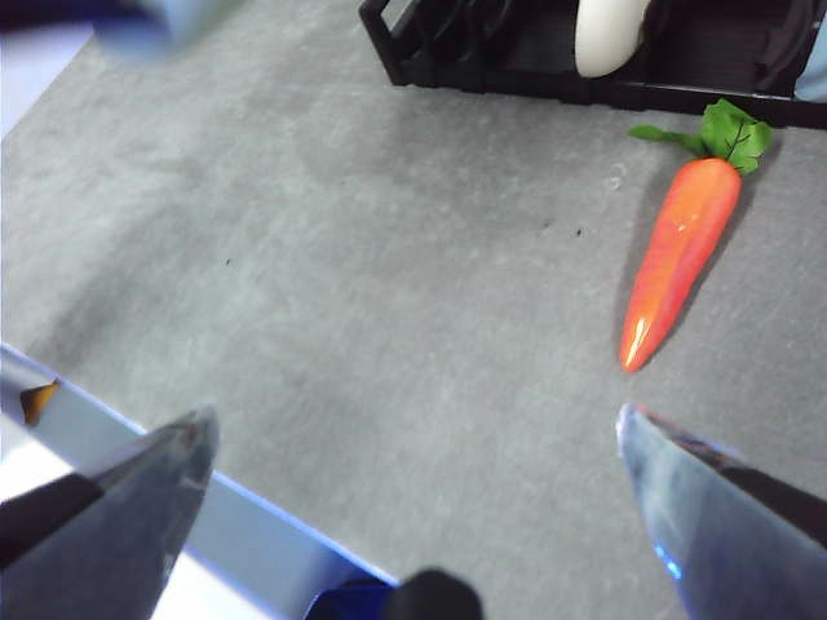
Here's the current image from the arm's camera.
Ignoring left-right and up-down, how far ahead of the fingers along the gripper's pointing direction is the carrot?
Approx. 26.7cm.
Right or left: which way to slide the gripper toward the carrot?
Right.
vertical distance from gripper axis to the carrot (gripper frame)?
3.6cm up.
